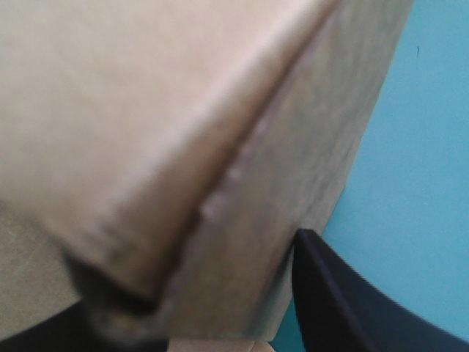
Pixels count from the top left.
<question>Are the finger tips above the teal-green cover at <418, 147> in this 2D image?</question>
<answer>No.</answer>
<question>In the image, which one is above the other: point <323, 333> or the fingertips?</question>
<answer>The fingertips appear above point <323, 333> in the image.</answer>
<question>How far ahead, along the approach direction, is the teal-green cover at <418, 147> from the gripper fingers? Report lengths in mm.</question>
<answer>110mm in the pointing direction.</answer>
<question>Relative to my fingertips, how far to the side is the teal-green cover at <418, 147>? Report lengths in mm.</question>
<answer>That's 112mm right.</answer>
